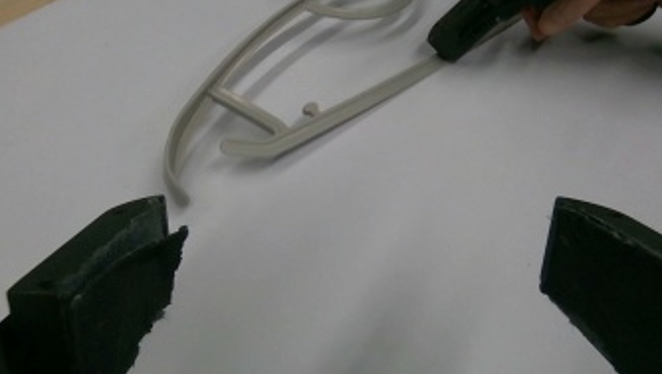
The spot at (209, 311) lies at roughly 19 cm from the camera.
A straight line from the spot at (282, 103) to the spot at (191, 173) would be 8 cm long.
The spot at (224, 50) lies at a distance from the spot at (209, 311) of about 20 cm.
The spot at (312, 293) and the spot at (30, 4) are 40 cm apart.
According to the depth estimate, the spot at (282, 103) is 28 cm from the camera.
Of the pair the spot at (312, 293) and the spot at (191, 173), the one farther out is the spot at (191, 173).
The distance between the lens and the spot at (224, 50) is 31 cm.
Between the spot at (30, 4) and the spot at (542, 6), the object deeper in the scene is the spot at (30, 4).
